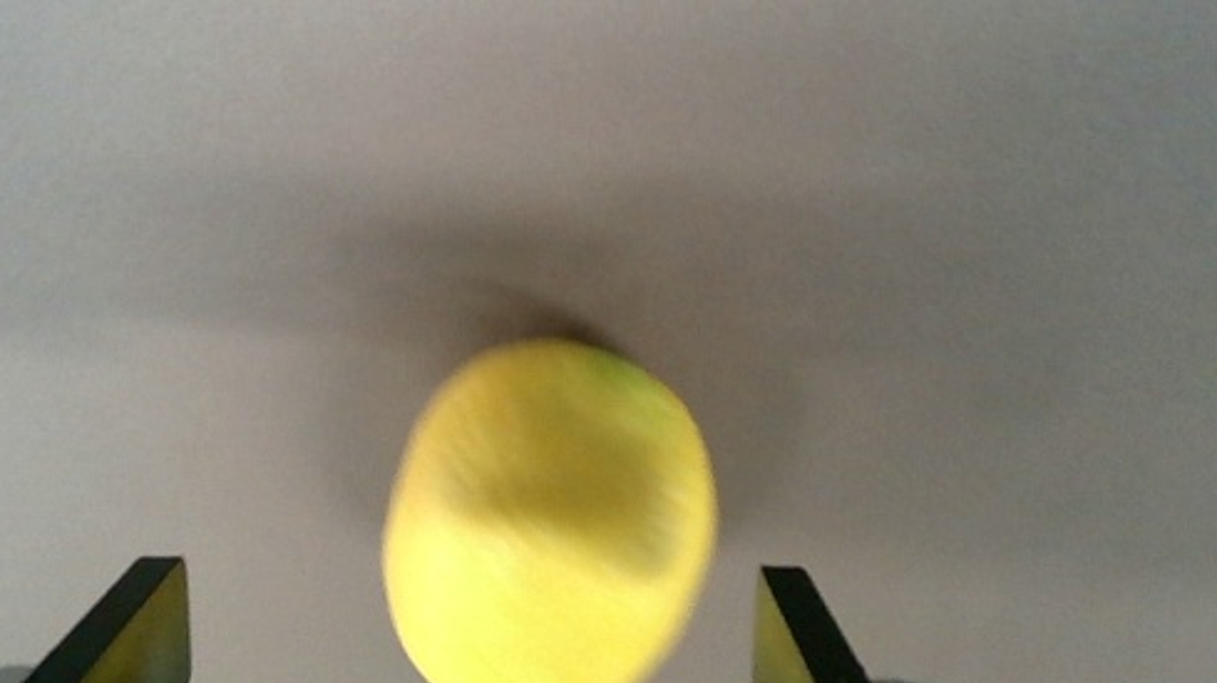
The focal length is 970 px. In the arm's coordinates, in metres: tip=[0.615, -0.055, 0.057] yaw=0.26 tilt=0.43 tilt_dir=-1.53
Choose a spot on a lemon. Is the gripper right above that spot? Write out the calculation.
Lemon: pixel (552, 510)
Where the gripper would land: (477, 592)
Gap right in the picture ≈ 0.013 m
Gap up in the picture ≈ 0.014 m
Picture right, in the arm's axes = (cos(yaw), sin(yaw)) = (cos(0.26), sin(0.26)) = (0.966, 0.257)
Picture up, in the arm's axes = (-sin(yaw), cos(yaw)) = (-0.257, 0.966)
Move = gap right * picture right + gap up * picture up = 0.013 * (0.966, 0.257) + 0.014 * (-0.257, 0.966) = (0.009, 0.017) m
New position = tip + move = (0.615, -0.055) + (0.009, 0.017) = (0.624, -0.038) m
Length of the move = sqrt(0.009^2 + 0.017^2) = 0.019 m
Lined up (within 0.02 m)? 0.019 < 0.02, so yes
